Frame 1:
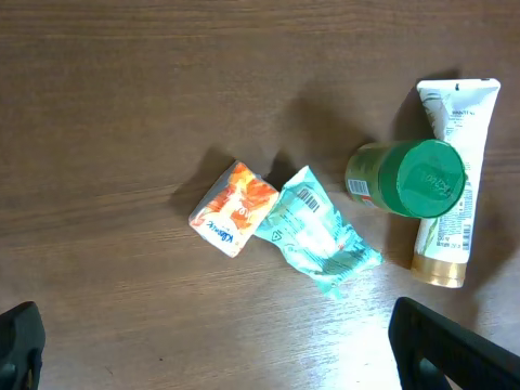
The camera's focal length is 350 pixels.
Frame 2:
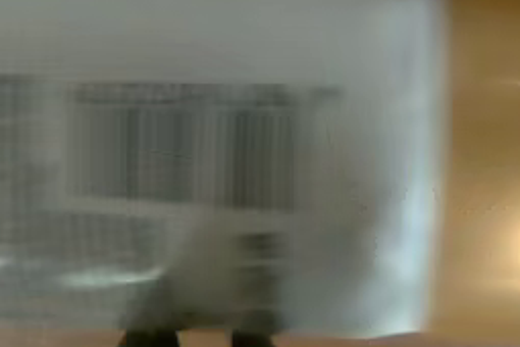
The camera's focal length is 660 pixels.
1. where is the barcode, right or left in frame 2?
Left
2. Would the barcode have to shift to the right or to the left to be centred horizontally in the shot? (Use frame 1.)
Left
